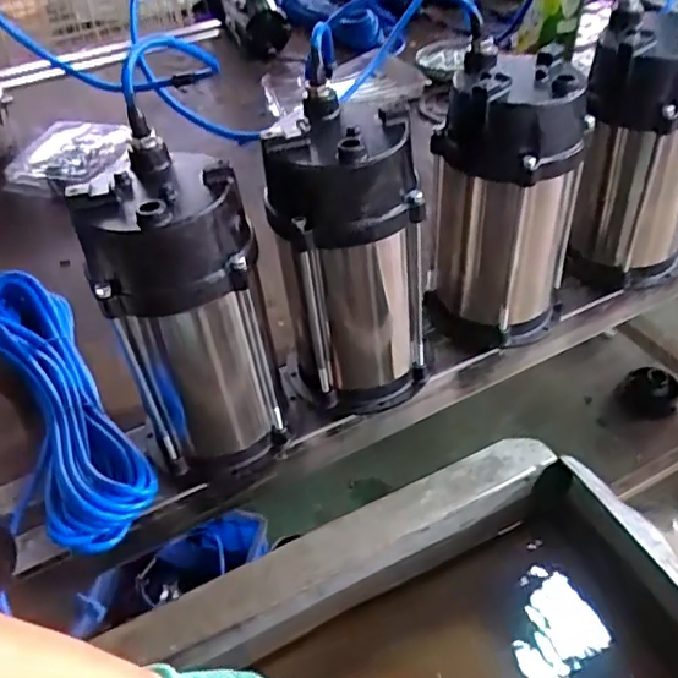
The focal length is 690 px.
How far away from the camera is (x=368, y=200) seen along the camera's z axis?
500 millimetres

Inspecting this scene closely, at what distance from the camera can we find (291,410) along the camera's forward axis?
658mm

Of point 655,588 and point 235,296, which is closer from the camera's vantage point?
point 235,296

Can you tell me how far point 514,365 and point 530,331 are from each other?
0.049 meters

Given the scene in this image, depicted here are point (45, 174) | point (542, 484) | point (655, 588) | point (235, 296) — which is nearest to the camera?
point (235, 296)

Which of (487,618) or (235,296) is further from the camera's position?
(487,618)

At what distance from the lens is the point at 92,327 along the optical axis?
898mm

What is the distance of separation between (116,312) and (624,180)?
504 millimetres

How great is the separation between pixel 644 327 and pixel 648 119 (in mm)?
917

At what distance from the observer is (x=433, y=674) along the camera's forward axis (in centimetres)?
64.3

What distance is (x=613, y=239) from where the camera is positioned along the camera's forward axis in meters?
0.727

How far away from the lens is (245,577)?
0.536 m

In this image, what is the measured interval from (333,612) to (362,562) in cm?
6.3

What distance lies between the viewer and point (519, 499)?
0.605 meters

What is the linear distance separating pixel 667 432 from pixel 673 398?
84mm

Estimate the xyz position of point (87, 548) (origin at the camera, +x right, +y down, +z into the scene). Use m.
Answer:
(-0.199, 0.166, 0.545)

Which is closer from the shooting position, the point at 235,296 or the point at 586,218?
the point at 235,296

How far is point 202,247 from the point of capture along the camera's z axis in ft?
1.504

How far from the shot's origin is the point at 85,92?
116.9 cm

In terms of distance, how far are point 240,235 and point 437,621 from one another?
42.5cm

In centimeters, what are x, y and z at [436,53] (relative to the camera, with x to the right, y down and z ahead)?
(16.7, -49.0, 118.0)

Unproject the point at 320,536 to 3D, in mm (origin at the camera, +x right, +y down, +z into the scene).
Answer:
(-15, 157, 548)

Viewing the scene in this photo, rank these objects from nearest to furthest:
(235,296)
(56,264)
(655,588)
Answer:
(235,296)
(655,588)
(56,264)
